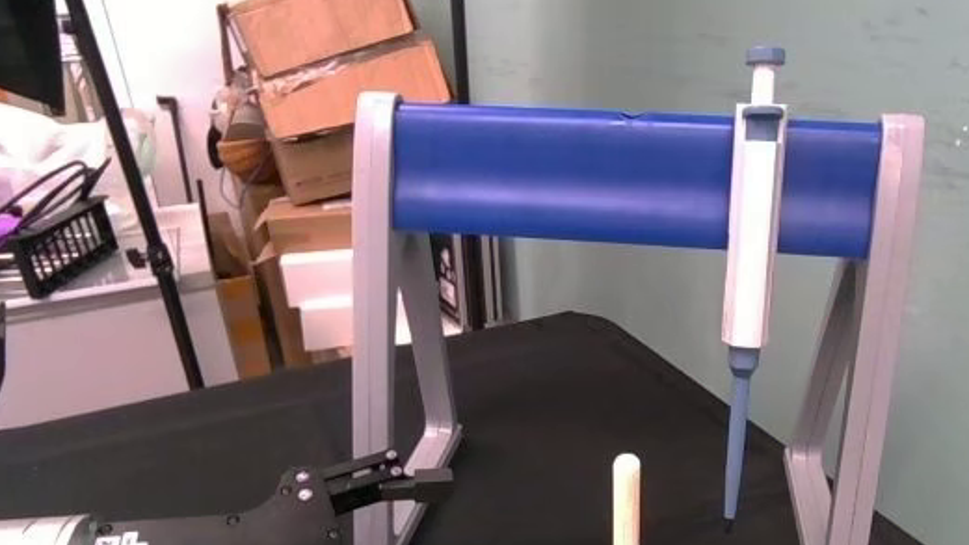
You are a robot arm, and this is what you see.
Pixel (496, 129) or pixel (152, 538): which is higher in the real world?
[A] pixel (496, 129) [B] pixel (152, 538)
[A]
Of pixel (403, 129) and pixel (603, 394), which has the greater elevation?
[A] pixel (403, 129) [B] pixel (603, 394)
[A]
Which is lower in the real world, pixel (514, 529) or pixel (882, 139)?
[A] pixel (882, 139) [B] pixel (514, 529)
[B]
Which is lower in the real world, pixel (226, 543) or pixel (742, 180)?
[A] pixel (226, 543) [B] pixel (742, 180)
[A]
